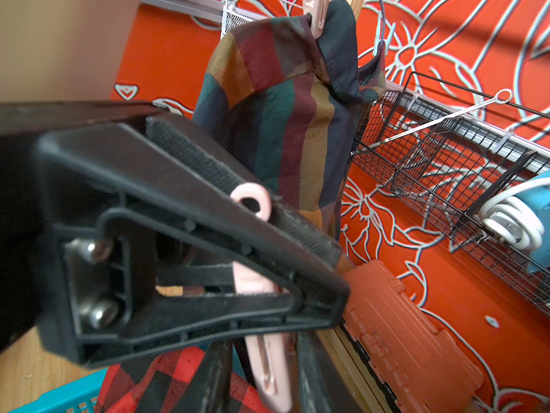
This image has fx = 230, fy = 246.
**Question:** Kindly provide the distance between the pink clothespin at pixel column 265, row 368 and the spot at column 325, row 125.
(A) 11.0 in
(B) 2.6 in
(C) 5.4 in
**Answer:** (A) 11.0 in

**Question:** From this vantage point, how far off is the pink clothespin at pixel column 265, row 368?
(A) 1.9 in
(B) 3.2 in
(C) 1.2 in
**Answer:** (B) 3.2 in

**Question:** How far off is the spot at column 300, row 129 from whoever took this picture?
(A) 11.3 in
(B) 16.9 in
(C) 38.2 in
(D) 25.4 in
**Answer:** (A) 11.3 in

